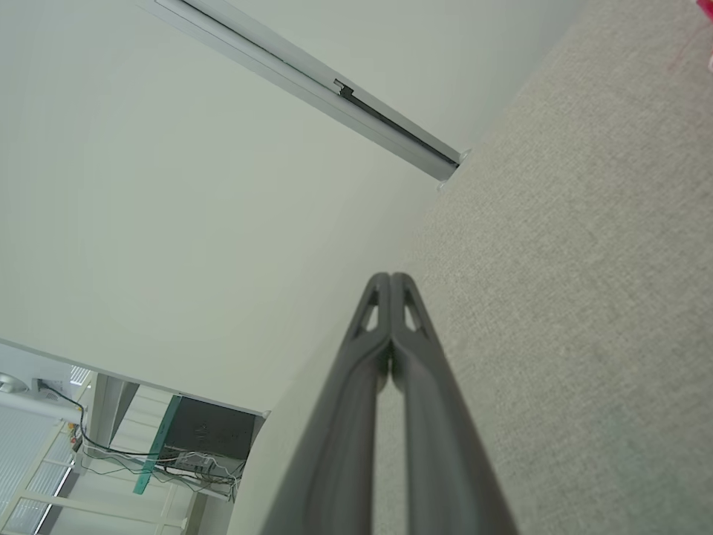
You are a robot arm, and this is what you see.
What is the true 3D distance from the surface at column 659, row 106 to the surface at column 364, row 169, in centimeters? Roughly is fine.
Approximately 55 centimeters.
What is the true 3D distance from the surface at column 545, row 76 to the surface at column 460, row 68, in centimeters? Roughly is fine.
Approximately 32 centimeters.
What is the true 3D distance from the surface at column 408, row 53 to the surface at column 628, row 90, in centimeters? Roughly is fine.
Approximately 45 centimeters.
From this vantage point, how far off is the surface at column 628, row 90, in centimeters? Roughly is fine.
19 centimeters or so.
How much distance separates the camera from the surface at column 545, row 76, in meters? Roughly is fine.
Estimated at 0.29 meters.
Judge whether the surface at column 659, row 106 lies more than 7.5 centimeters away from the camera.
yes
